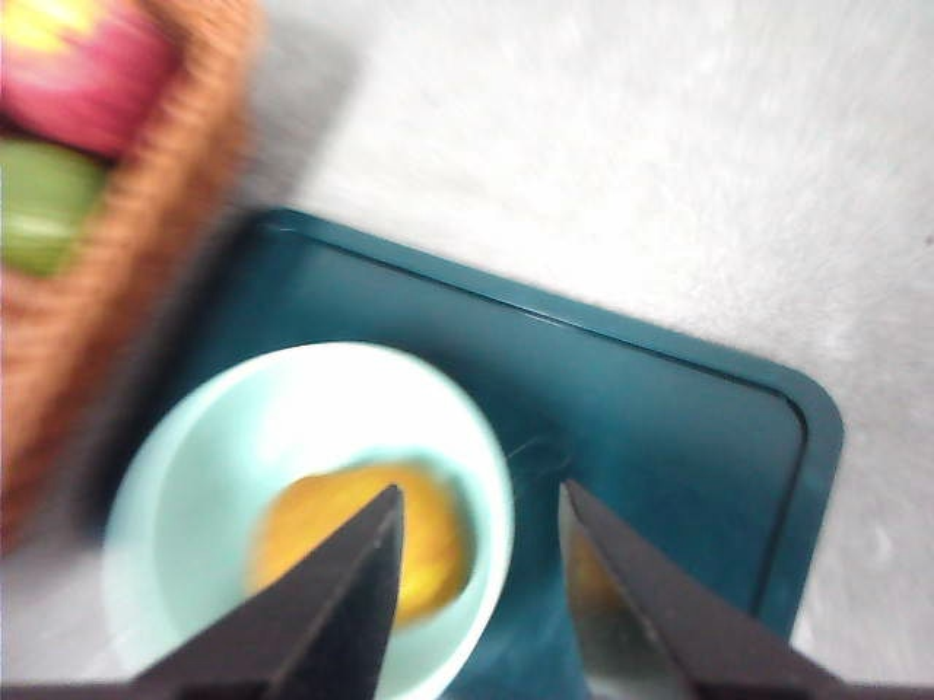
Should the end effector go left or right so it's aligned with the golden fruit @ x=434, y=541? Left
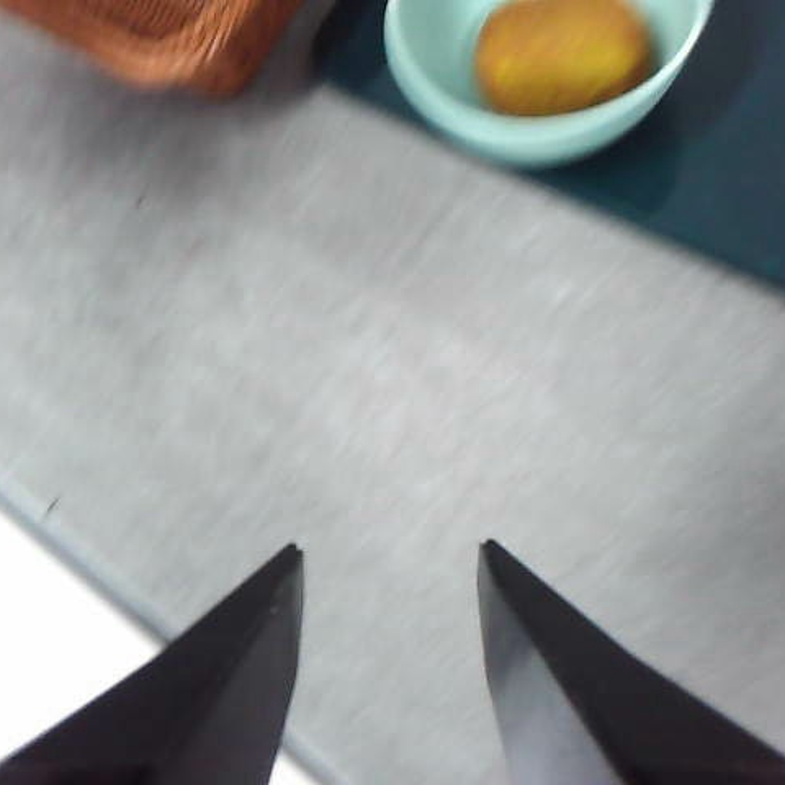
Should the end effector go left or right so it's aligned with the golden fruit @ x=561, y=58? Right
